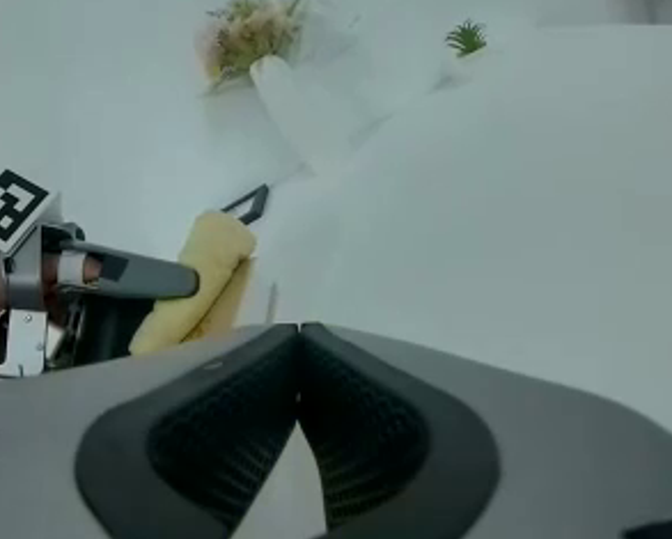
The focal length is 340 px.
1. How far is the spot at pixel (x=462, y=1) beyond the spot at pixel (x=223, y=262) as seen from the camera? Reply in plain English.
The spot at pixel (x=462, y=1) is 16.9 cm farther back.
2. camera to the spot at pixel (x=40, y=319) distance pls
Reply in plain English.
Maybe 20.1 cm.
3. Can you tell how far the spot at pixel (x=482, y=5) is from the camera? Reply in plain English.
About 46.9 cm from the camera.
4. which is deeper the spot at pixel (x=102, y=63) or the spot at pixel (x=519, y=221)
Reply in plain English.
It would be the spot at pixel (x=102, y=63).
5. The spot at pixel (x=106, y=122): more than 20 cm from the lens or not? (Y/N)
Y.
6. how far is the spot at pixel (x=482, y=5) from the spot at pixel (x=106, y=122) in real life
Reply in plain English.
It's about 75.0 cm.
7. Next, the distance between the spot at pixel (x=519, y=221) and the spot at pixel (x=223, y=262). Reply in plain English.
Looks like 24.0 cm.
